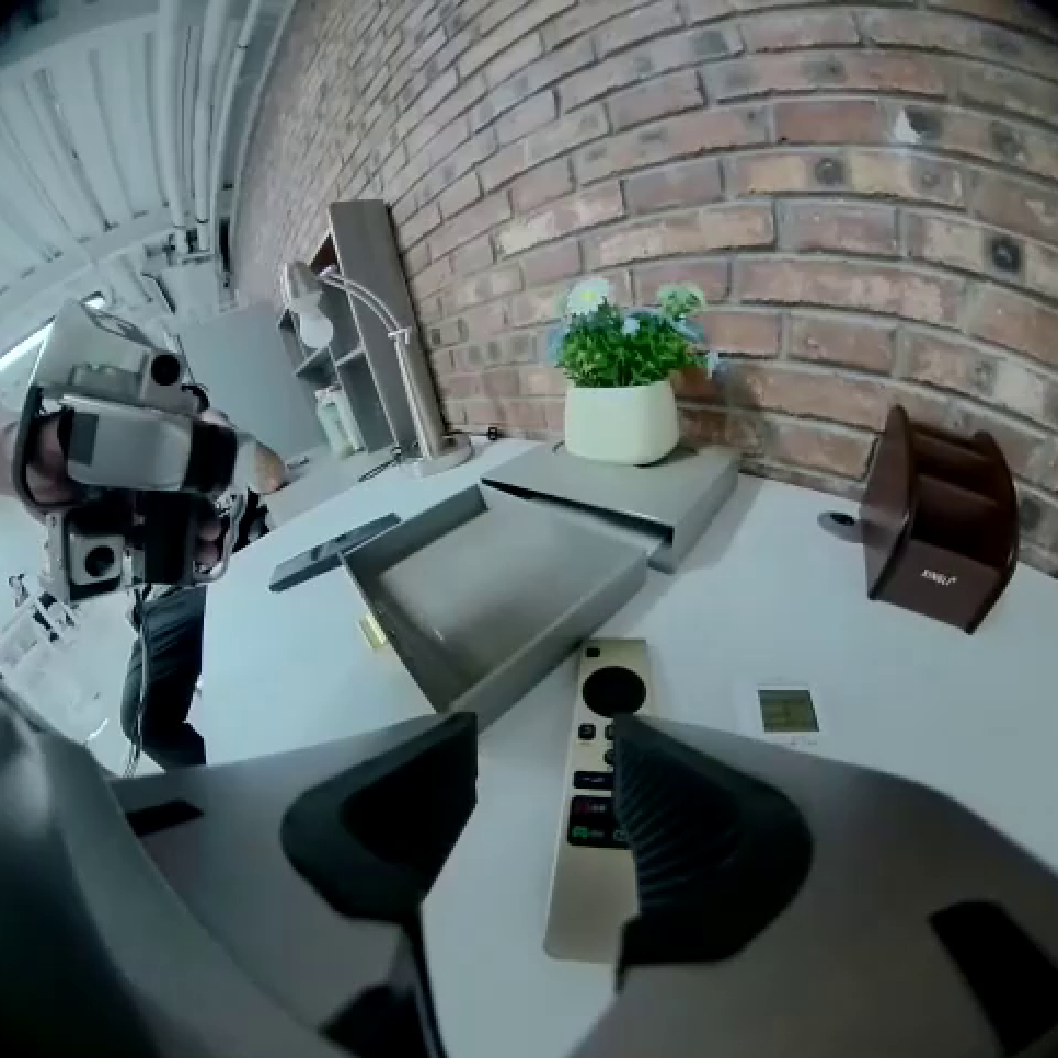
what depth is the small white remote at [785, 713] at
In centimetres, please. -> 13.9 centimetres
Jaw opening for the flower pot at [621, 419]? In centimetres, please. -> 7.4 centimetres
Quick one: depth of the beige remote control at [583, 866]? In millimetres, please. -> 108 millimetres
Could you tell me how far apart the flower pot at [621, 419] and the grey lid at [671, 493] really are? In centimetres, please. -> 9.5 centimetres
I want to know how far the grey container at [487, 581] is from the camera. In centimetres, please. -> 29.2 centimetres
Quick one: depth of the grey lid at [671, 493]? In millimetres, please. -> 274 millimetres
